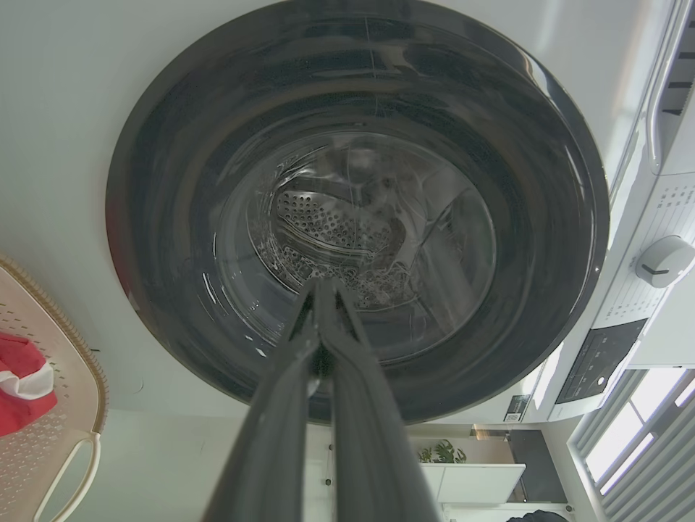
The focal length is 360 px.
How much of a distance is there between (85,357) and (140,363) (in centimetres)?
8.3

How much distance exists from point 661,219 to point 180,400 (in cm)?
65.6

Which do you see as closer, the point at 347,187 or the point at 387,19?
the point at 387,19

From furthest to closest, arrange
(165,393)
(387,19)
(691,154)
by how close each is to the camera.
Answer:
(165,393)
(691,154)
(387,19)

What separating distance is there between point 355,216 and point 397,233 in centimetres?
5.0

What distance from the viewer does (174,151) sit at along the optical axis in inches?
11.90

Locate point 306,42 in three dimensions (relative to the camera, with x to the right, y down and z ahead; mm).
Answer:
(-31, -163, 266)

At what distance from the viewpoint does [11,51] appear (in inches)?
10.92

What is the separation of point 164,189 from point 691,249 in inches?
22.10

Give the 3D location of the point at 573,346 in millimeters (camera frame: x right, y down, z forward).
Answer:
(301, 115, 484)

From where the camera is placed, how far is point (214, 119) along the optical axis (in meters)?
0.290

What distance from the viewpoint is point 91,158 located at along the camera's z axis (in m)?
0.321

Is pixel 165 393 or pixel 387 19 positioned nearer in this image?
pixel 387 19

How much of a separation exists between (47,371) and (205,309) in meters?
0.215

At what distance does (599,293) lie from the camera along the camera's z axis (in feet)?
1.439

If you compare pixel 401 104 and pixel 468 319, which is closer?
pixel 401 104

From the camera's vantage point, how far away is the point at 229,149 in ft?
1.022

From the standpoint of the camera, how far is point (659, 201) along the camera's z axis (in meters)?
0.382

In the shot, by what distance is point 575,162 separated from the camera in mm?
309

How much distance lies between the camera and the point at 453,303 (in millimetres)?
408

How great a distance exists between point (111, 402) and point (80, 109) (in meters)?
0.450

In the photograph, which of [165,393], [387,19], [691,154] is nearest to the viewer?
[387,19]

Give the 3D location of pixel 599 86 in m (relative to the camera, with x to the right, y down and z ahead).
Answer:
(0.207, -0.143, 0.304)
